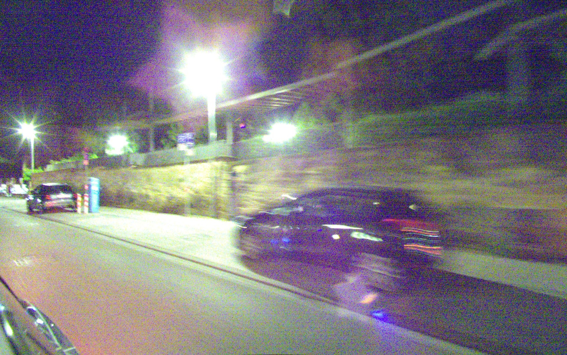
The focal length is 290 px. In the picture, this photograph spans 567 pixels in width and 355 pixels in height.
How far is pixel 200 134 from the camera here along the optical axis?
27.8 meters

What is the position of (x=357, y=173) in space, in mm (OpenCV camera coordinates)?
(2296, -94, 8615)

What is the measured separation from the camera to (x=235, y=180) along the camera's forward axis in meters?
11.1

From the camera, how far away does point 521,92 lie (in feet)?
27.0

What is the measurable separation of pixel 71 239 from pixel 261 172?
622 cm

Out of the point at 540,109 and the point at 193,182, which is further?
the point at 193,182

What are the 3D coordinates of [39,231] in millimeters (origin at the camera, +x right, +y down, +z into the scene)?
(-8026, 1786, 9851)

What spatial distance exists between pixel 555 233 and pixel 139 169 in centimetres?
1734

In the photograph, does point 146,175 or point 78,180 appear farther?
point 78,180

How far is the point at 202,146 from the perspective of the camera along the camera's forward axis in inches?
592

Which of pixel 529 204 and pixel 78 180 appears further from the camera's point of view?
pixel 78 180

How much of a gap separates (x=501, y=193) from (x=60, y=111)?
51.3 meters

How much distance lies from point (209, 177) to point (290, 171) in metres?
4.46

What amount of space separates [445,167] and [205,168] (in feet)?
31.7

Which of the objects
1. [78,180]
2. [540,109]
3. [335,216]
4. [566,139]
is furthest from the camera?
[78,180]

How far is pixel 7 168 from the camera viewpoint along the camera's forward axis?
4034 cm

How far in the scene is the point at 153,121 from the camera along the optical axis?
19263 mm

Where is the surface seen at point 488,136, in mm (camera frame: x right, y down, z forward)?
(4725, -870, 6657)

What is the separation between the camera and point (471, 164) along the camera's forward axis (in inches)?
268

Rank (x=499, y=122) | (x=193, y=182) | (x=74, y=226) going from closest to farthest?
(x=499, y=122) < (x=74, y=226) < (x=193, y=182)

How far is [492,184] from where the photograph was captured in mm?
6470

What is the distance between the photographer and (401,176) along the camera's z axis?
782cm

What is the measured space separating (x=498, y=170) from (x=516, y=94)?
2.10 meters
